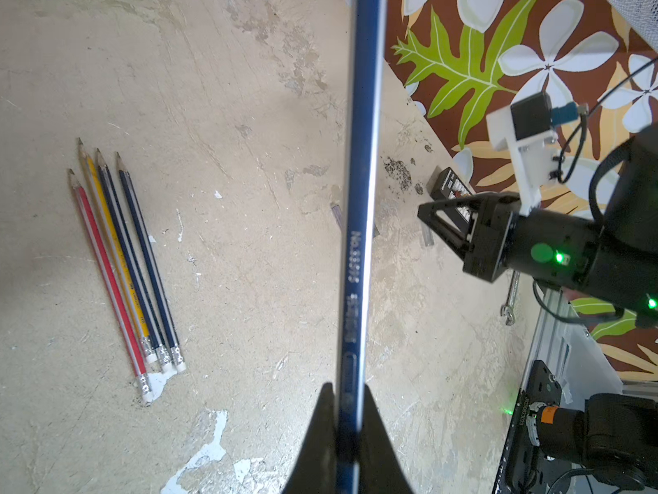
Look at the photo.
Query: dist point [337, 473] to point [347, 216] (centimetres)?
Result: About 6.1cm apart.
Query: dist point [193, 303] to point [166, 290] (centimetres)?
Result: About 2.3cm apart.
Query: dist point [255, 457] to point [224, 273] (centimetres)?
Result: About 15.3cm apart.
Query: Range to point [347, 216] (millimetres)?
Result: Estimated at 61mm.
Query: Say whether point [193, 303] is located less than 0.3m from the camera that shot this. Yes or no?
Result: yes
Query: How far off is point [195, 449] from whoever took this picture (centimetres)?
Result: Its depth is about 22.5cm.
